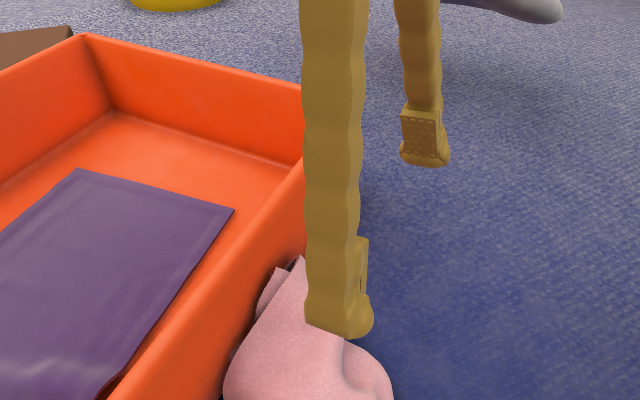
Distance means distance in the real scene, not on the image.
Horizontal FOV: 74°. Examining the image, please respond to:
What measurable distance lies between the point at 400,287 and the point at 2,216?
0.503 meters

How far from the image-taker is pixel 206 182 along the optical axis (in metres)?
0.582

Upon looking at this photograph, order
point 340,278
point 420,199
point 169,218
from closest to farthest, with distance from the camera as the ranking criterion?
point 340,278 < point 169,218 < point 420,199

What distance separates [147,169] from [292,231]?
0.290 m

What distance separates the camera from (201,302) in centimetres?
30.4

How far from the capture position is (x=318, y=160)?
12.7 centimetres

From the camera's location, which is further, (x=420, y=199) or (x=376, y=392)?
(x=420, y=199)

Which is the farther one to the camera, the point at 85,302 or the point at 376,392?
the point at 85,302

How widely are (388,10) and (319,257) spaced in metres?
1.025

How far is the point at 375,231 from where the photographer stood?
1.743 ft

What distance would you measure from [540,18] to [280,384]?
0.464m

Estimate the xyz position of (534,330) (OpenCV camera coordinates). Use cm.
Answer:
(22.0, 13.4, 43.5)

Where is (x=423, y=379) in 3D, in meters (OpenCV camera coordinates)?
(0.098, 0.169, 0.401)

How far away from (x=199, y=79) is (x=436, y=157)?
1.425 feet

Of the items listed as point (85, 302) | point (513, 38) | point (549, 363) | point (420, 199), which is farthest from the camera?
point (513, 38)

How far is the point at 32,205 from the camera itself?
545 millimetres

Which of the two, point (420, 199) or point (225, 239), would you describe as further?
point (420, 199)

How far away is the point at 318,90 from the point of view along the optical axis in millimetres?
117

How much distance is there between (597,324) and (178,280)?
444 mm

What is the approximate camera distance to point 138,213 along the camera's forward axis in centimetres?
53.6

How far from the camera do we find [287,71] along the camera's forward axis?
821 millimetres

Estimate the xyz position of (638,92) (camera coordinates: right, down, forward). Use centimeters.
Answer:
(57.1, -19.3, 76.1)

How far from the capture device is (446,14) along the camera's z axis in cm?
101.3
